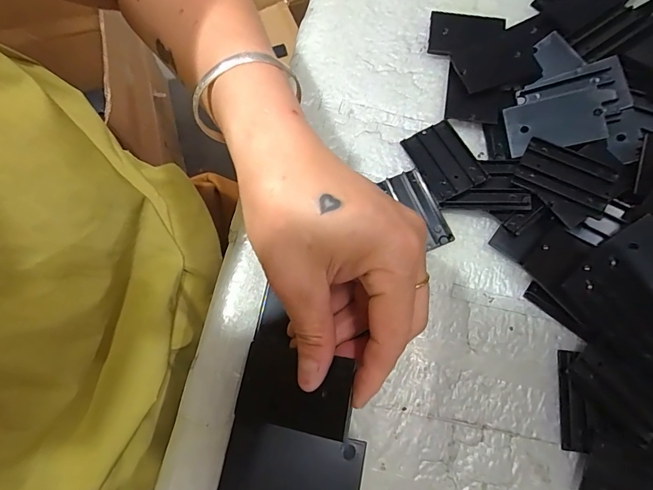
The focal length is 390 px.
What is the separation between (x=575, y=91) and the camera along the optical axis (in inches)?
10.09

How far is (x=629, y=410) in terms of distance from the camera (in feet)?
0.729

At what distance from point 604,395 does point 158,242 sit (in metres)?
0.301

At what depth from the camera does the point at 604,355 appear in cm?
22.7

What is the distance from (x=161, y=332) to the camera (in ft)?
0.919

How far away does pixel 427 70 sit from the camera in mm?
291

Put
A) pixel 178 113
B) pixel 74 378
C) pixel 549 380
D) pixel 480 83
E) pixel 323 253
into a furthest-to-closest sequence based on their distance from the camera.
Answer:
pixel 178 113, pixel 480 83, pixel 549 380, pixel 74 378, pixel 323 253

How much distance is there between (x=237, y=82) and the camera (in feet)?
0.595

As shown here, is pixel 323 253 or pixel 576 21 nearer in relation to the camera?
pixel 323 253

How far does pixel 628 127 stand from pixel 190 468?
1.101ft

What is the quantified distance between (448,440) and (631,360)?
0.114m

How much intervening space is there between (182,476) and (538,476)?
19.9cm

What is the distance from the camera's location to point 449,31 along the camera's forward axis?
0.295 meters

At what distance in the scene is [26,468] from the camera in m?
0.218

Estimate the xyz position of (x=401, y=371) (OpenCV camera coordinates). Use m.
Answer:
(0.045, 0.075, 0.234)

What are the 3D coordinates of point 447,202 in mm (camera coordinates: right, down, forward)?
(77, -28, 253)

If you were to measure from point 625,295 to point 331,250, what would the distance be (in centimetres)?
18.2

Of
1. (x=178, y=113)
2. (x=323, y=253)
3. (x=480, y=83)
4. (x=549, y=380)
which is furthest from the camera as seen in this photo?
(x=178, y=113)

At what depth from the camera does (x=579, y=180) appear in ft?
0.776

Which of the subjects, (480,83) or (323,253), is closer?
(323,253)

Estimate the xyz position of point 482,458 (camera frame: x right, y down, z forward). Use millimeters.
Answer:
(88, 120, 222)

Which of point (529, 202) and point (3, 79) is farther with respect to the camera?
point (529, 202)

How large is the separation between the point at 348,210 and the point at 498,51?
8.25 inches
